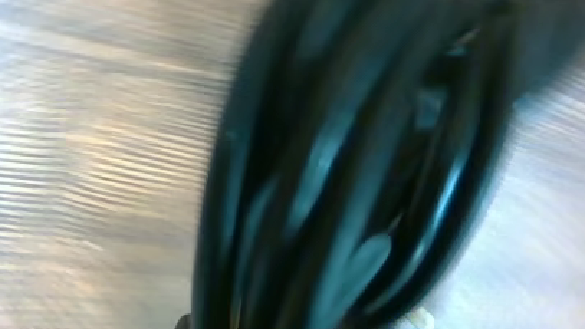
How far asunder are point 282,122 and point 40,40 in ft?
0.238

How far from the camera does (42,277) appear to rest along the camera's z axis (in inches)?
5.29

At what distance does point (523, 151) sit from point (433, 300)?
0.079 metres

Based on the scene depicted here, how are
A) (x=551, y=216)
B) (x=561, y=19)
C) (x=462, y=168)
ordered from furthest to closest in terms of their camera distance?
(x=551, y=216)
(x=561, y=19)
(x=462, y=168)

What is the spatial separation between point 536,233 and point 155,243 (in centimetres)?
18.8

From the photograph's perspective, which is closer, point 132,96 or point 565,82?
point 132,96

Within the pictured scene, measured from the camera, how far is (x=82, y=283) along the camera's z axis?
0.141 metres

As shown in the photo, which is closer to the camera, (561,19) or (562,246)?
(561,19)

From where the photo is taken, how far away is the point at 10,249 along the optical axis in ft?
0.420

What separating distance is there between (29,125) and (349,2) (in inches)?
4.20

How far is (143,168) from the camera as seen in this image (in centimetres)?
14.1

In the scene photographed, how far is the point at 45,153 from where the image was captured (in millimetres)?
126

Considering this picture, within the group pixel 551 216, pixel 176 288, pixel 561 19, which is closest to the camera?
pixel 176 288

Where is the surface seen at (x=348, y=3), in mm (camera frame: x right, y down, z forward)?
(18, -53, 157)

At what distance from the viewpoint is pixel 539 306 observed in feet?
0.843

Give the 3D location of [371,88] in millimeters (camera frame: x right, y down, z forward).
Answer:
(26, -25, 159)

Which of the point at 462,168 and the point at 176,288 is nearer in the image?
the point at 176,288

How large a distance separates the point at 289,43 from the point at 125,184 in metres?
0.068

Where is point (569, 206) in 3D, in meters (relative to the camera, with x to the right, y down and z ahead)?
(0.138, 0.021, 0.245)

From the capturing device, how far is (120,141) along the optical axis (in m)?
0.135

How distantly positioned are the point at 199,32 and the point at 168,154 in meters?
0.038

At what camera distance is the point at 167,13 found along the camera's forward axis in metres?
0.133

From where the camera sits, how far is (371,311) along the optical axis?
0.610ft
